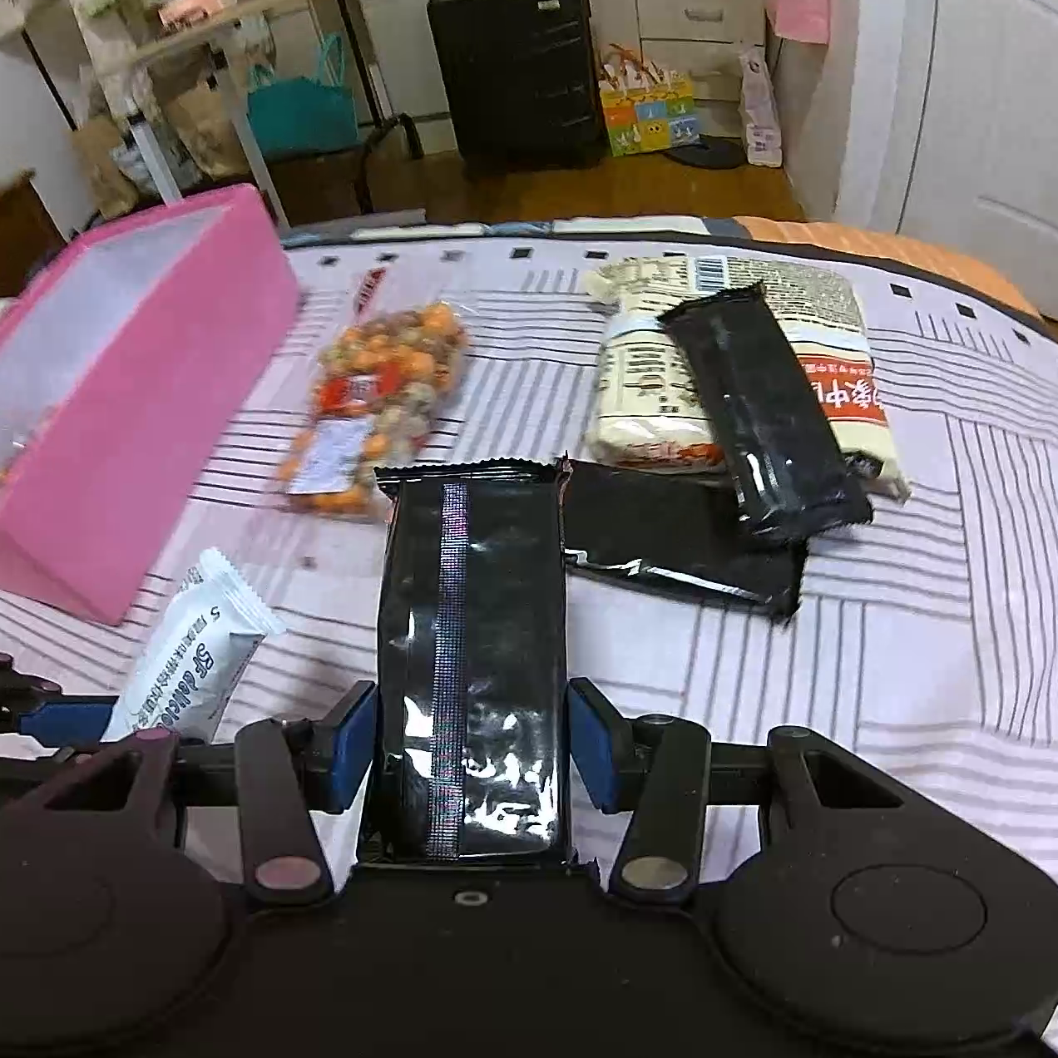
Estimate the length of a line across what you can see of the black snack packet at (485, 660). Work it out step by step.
True size ≈ 4.2 cm
Opposite edges: (377, 658), (565, 662)
Apparent size = √((565 − 377)² + (662 − 658)²) = 188 px
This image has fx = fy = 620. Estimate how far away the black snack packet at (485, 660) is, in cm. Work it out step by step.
Distance = focal length × true size / apparent size = 620 × 4.2 / 188 = 13.9 cm
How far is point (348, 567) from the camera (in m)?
0.291
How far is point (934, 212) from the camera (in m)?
0.816
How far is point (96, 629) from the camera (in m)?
0.307
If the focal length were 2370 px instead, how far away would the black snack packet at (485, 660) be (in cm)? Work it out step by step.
Distance = focal length × true size / apparent size = 2370 × 4.2 / 188 = 52.9 cm
